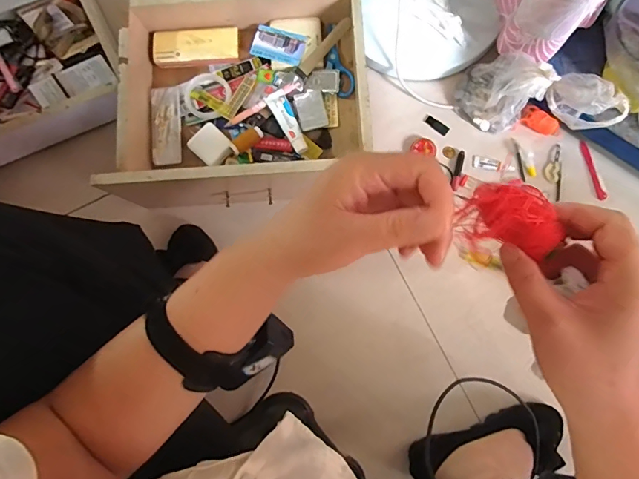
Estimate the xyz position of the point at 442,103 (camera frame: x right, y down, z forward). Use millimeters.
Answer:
(220, -243, 718)

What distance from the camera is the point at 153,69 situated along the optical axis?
0.710 m

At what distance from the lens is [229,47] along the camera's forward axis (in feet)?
2.297

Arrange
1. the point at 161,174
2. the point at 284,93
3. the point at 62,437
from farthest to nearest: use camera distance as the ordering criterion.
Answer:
1. the point at 284,93
2. the point at 161,174
3. the point at 62,437

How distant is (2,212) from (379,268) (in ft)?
1.598

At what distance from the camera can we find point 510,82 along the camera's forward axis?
63.8cm

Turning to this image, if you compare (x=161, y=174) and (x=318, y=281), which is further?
(x=318, y=281)

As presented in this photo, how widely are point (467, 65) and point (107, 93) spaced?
612 mm

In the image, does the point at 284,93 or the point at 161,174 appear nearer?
the point at 161,174

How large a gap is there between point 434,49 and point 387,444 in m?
0.647

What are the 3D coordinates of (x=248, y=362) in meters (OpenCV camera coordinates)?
(-0.056, 0.098, 0.347)

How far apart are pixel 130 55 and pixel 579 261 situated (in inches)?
26.55

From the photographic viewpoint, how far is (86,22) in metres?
0.714

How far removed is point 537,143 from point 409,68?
0.257 metres

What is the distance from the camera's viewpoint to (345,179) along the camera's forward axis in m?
0.233

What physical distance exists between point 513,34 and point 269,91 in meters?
0.399

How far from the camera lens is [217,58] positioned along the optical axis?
0.702m

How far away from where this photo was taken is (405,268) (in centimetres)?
68.0

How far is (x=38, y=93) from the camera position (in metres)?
0.703

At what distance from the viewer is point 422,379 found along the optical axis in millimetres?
663

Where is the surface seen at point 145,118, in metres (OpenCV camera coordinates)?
(-0.274, -0.195, 0.672)

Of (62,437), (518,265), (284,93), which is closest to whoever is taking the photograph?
(518,265)

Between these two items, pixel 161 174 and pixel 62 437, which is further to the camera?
pixel 161 174
